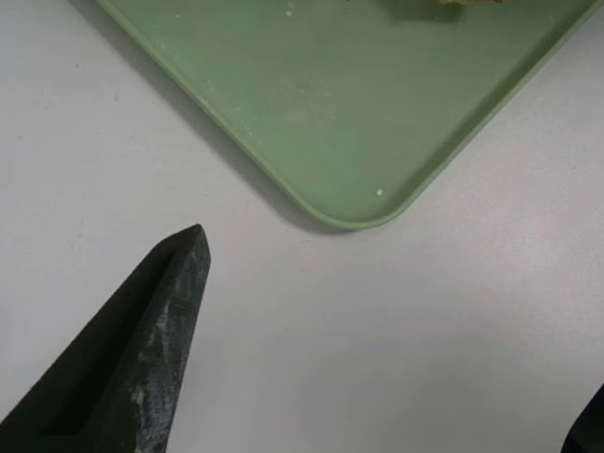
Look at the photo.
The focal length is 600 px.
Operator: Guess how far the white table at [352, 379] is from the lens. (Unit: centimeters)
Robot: about 27.0 cm
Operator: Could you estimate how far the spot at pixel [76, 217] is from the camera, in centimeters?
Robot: about 26.2 cm
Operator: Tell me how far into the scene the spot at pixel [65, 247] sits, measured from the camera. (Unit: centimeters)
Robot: about 26.0 cm
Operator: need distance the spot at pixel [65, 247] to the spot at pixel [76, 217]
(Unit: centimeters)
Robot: about 1.3 cm
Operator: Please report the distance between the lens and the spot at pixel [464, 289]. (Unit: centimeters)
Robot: about 28.3 cm
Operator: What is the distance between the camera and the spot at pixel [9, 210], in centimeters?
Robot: about 25.9 cm
